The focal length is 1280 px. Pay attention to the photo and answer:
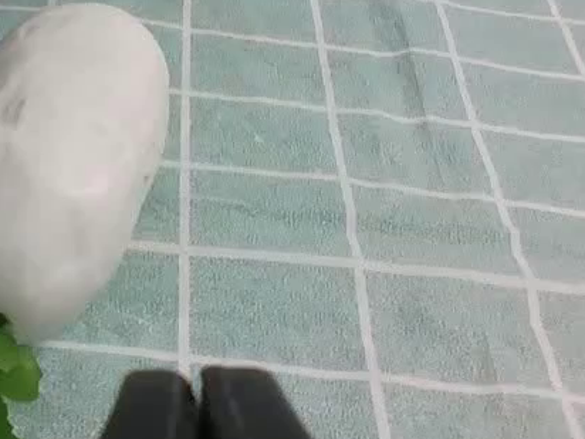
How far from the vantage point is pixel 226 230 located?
363mm

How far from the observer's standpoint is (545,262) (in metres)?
0.380

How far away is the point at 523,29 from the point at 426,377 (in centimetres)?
19.5

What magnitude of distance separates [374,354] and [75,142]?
9.5 cm

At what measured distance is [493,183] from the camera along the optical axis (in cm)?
40.6

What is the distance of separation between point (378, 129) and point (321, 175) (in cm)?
3.5

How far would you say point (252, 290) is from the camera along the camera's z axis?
13.65 inches

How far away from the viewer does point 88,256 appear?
0.988 feet

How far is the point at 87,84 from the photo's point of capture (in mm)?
321

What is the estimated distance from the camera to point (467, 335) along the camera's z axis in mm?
349

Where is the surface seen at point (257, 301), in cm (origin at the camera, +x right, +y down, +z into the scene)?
(-0.9, 2.2, 34.3)

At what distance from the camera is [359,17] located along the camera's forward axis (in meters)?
0.474

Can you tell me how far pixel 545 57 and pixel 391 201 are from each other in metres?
0.118

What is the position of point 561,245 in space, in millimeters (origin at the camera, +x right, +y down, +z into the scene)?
(78, 7, 387)

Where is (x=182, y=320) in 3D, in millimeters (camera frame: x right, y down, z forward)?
(-28, 26, 333)

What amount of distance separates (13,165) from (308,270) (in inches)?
3.84

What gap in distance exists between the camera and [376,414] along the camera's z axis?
1.055ft

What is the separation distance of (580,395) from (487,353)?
0.080 ft
